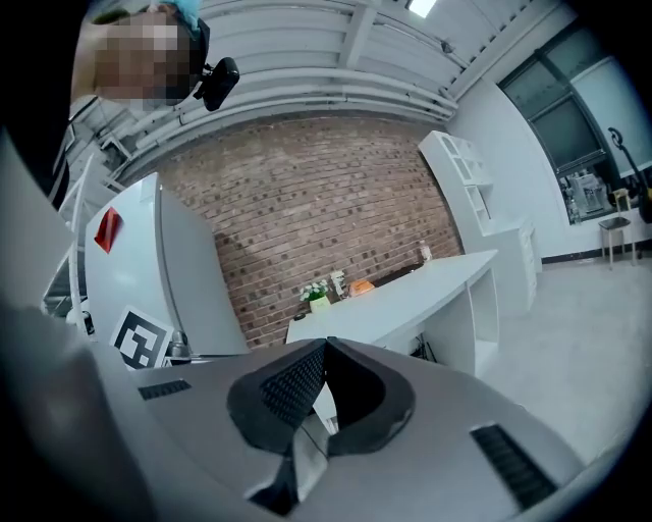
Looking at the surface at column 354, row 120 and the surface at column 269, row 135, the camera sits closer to the surface at column 269, row 135.
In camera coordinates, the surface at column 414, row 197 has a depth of 48.7 inches.
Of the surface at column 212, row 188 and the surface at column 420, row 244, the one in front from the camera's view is the surface at column 212, row 188.
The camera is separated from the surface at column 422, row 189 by 50.2 inches.
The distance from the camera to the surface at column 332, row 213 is 41.9 inches.
